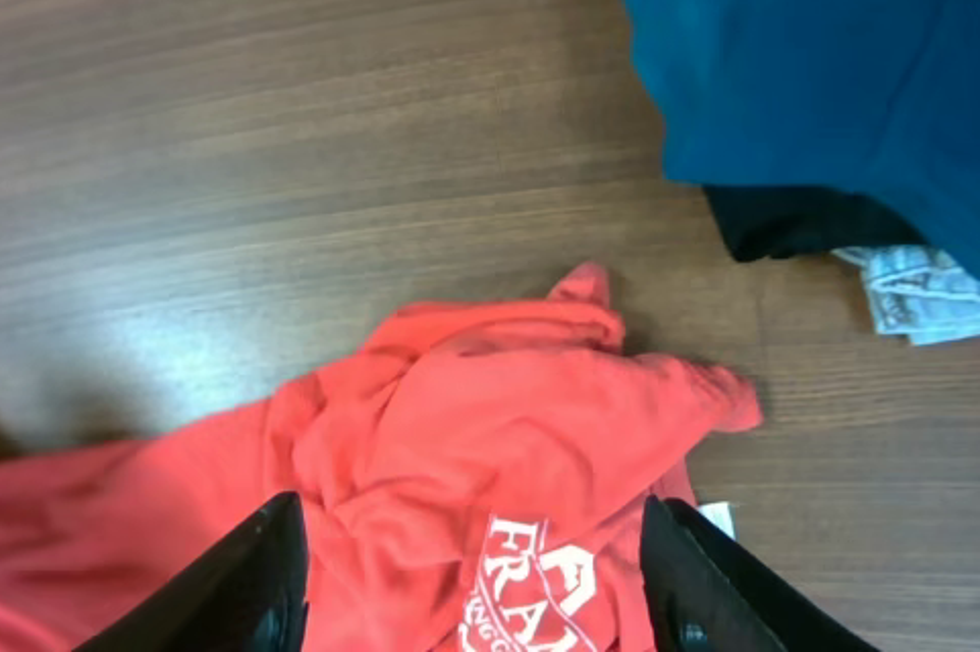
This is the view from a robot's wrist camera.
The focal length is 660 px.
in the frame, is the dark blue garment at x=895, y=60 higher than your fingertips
Yes.

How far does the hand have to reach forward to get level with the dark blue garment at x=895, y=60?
21.5 cm.

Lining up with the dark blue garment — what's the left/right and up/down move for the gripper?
16.7 cm right / 4.3 cm up.

